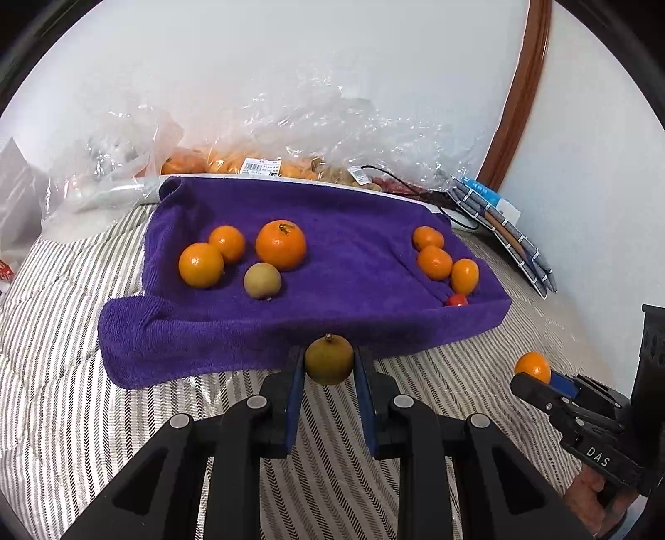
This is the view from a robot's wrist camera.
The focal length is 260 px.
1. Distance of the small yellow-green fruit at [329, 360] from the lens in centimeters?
10.7 centimetres
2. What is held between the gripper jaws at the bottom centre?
A round brownish-green fruit
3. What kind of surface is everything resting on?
Things are resting on a soft, fabric-covered surface like a bed, next to a pale wall.
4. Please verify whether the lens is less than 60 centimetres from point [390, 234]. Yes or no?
yes
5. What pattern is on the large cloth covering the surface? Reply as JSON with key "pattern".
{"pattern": "striped"}
